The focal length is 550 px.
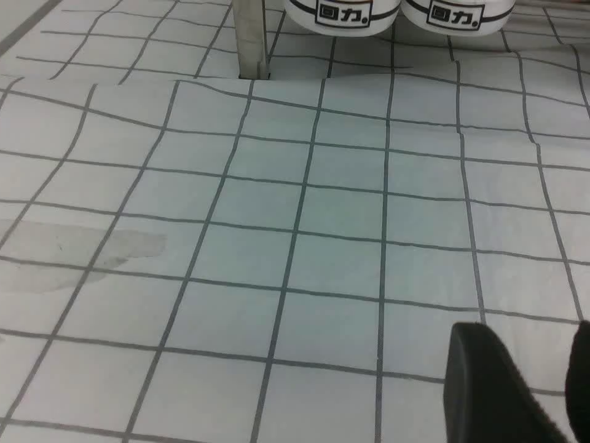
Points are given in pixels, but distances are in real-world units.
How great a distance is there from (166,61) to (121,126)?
3.56 inches

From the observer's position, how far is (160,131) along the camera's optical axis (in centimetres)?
35.9

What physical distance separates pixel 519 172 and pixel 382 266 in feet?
0.40

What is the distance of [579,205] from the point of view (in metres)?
0.32

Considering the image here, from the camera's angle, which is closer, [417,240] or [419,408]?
[419,408]

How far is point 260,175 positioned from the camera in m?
0.33

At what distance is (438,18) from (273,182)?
0.16 m

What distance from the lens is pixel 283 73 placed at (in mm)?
416

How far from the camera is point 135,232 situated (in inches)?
11.65

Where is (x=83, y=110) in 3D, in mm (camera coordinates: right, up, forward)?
(-133, 70, 359)

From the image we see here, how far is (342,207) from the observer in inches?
12.31

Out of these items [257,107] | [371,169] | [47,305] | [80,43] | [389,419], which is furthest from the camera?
[80,43]

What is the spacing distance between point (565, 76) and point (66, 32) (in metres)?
0.39

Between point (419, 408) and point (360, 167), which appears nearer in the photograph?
point (419, 408)

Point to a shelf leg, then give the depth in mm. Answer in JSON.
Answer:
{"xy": [250, 37], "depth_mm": 375}

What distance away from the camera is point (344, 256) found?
0.936 feet

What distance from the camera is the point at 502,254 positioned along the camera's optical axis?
289 millimetres

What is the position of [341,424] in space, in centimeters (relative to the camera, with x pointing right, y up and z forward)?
(1.9, -8.1, 22.1)
